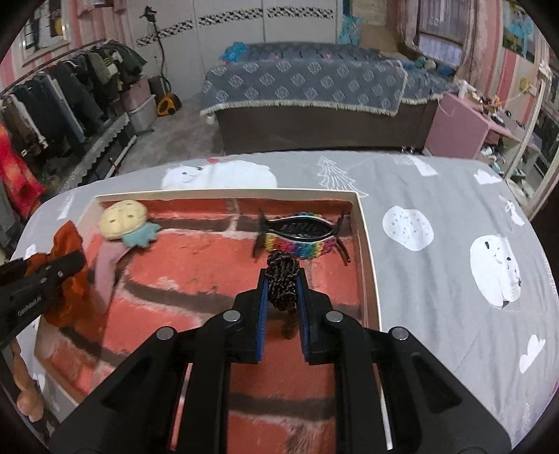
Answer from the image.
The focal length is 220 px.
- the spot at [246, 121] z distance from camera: 125 centimetres
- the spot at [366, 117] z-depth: 126 centimetres
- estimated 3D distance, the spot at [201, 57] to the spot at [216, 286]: 335 centimetres
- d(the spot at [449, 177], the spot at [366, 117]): 126 centimetres
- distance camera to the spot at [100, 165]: 138 centimetres
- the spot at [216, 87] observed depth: 103 centimetres
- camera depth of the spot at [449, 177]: 24 centimetres
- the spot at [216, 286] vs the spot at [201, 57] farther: the spot at [201, 57]
